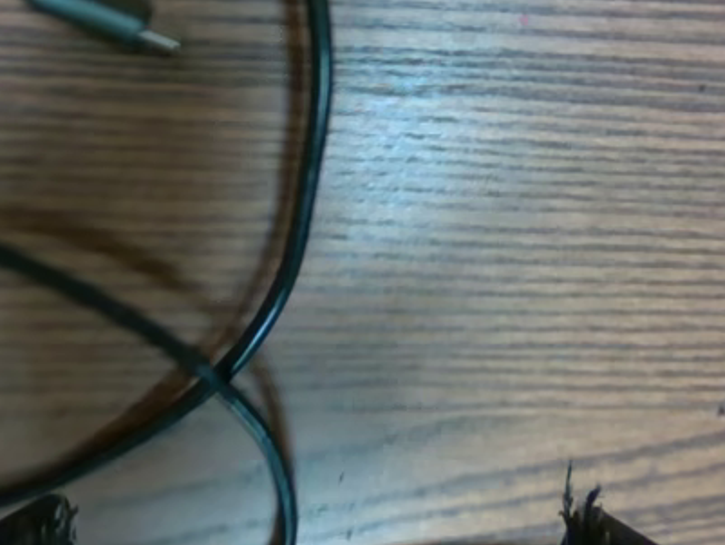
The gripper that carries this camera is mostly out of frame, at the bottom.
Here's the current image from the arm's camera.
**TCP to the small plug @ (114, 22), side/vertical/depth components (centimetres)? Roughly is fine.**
4 left, 7 up, 7 forward

